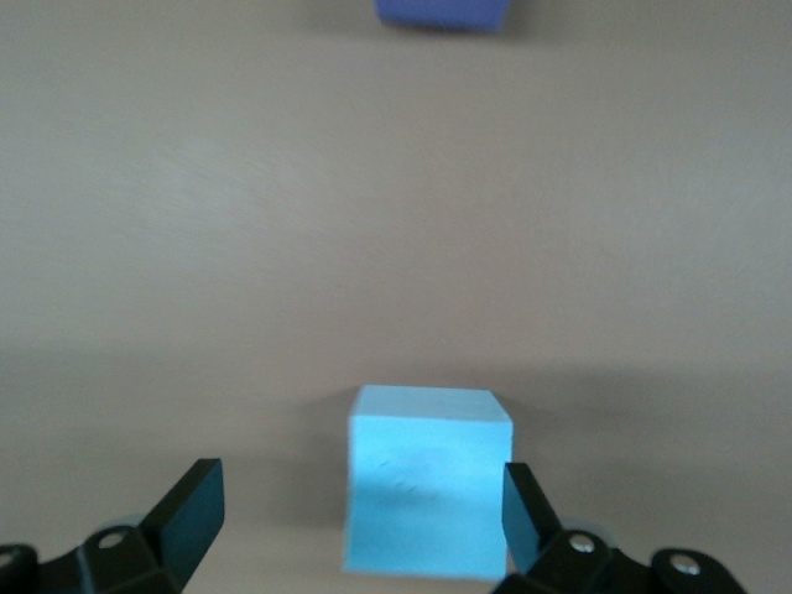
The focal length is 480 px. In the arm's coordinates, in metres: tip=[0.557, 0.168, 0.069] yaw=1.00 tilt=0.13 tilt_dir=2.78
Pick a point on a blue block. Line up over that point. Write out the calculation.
Blue block: at (428, 477)
Going straight down, the gripper lands at: (369, 466)
Error right in the image ≈ 0.022 m
Error up in the image ≈ -0.004 m
Image right, in the arm's axes = (cos(yaw), sin(yaw)) = (cos(1.00), sin(1.00)) = (0.540, 0.841)
Image up, in the arm's axes = (-sin(yaw), cos(yaw)) = (-0.841, 0.540)
Move = error right × image right + error up × image up = 0.022 × (0.540, 0.841) + (-0.004) × (-0.841, 0.540) = (0.015, 0.016) m
Goal = tip + move = (0.557, 0.168) + (0.015, 0.016) = (0.572, 0.184) m
Distance to move = √(0.015² + 0.016²) = 0.022 m
Already lined up (within 0.02 m)? 0.022 ≥ 0.02, so no
